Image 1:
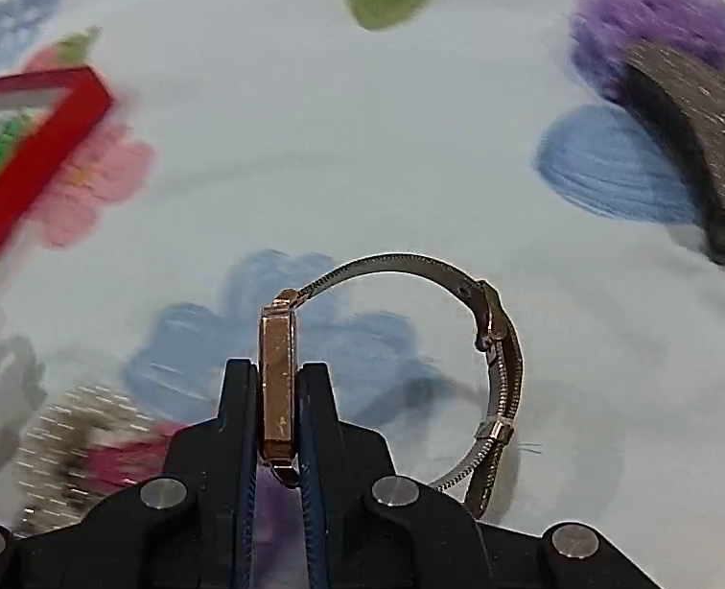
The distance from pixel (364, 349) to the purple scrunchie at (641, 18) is 0.175 m.
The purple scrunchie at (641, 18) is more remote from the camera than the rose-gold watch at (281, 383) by 0.092 m.
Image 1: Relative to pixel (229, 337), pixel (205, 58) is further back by 0.093 m.
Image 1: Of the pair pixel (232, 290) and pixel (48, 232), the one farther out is pixel (48, 232).
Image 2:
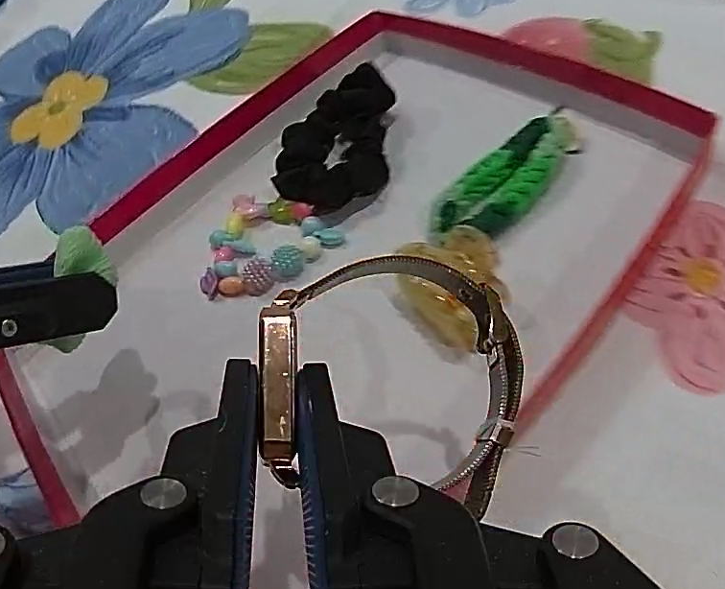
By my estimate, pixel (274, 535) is 0.187 m from the camera.
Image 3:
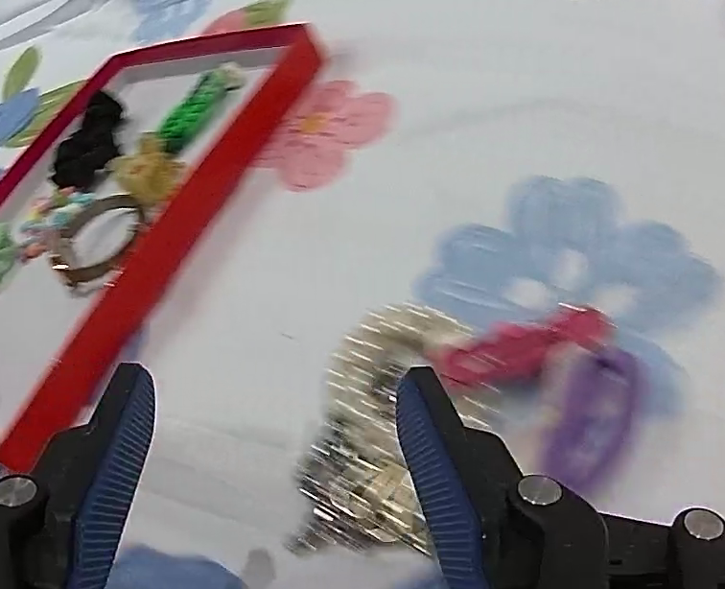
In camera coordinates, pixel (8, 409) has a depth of 0.263 m.
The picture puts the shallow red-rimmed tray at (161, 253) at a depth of 0.263 m.
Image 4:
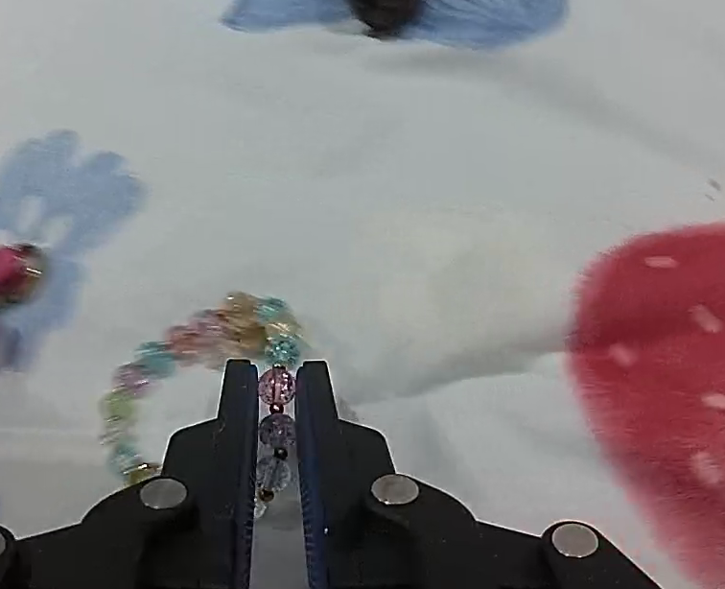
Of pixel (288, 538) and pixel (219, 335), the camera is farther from pixel (219, 335).
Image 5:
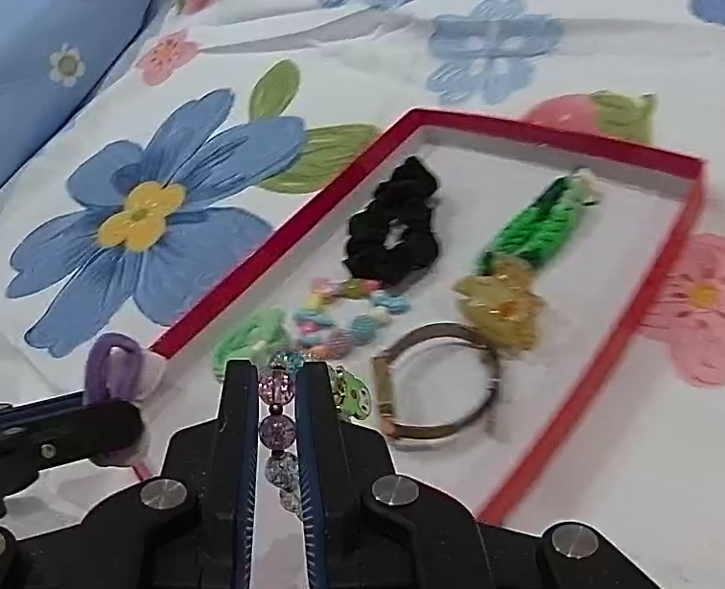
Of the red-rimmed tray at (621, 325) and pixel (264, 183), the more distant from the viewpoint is pixel (264, 183).
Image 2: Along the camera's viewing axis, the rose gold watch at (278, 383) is 0.117 m out.
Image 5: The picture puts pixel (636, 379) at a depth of 0.235 m.
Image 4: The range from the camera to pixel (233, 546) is 0.074 m.
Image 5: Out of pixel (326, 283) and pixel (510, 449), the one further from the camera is pixel (326, 283).
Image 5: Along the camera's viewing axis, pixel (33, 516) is 0.251 m out.
